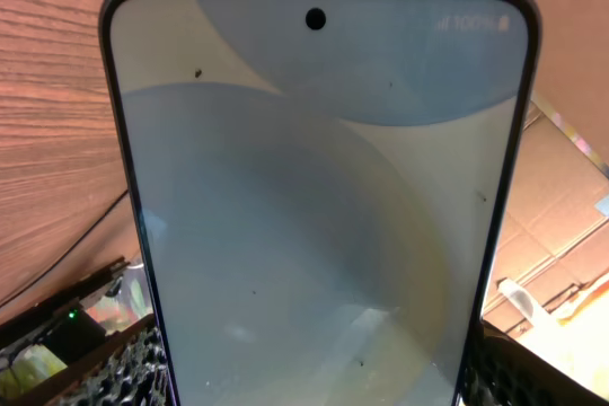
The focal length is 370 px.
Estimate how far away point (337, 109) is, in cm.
6.6
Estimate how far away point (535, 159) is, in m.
0.867
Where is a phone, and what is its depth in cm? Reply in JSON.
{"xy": [319, 116], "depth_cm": 6.6}
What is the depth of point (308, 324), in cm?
8.3
